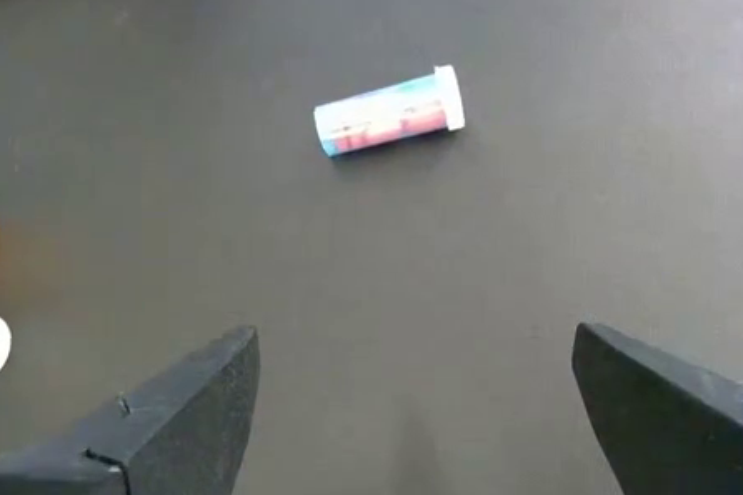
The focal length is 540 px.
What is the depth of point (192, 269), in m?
0.24
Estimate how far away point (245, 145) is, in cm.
26.3
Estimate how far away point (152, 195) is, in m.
0.26
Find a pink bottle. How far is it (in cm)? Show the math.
Pixel: (388, 114)
Opposite edges: (317, 127), (460, 95)
Size in the image = √((460 − 317)² + (127 − 95)²) = 147 px
Real size ≈ 6.3 cm
Distance = focal length × real size / size in the image = 540 × 6.3 / 147 = 23.1 cm
